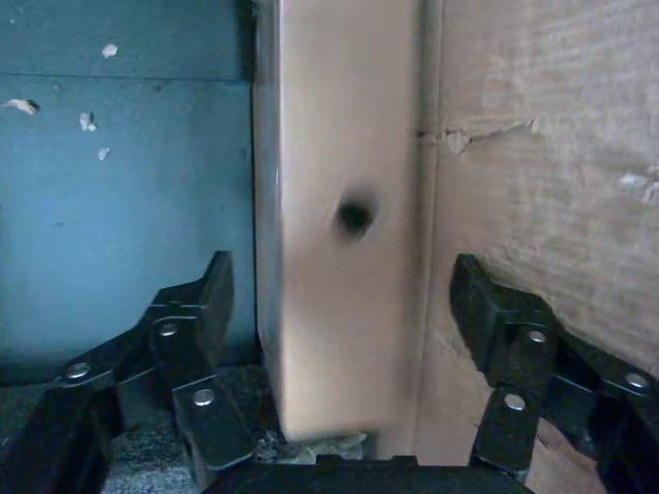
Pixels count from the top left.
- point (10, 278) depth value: 25.5 cm
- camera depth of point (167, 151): 25.6 cm
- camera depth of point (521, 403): 8.7 cm
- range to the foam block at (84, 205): 25.4 cm
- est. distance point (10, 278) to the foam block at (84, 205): 6.2 cm
